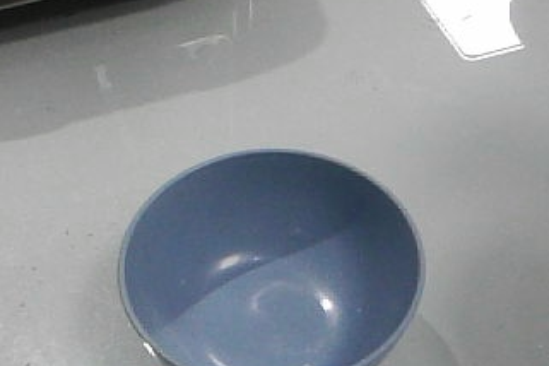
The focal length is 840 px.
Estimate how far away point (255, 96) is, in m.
0.514
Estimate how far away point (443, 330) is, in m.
0.408
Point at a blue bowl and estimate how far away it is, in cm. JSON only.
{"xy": [272, 264], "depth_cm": 42.5}
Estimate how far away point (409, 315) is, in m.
0.343
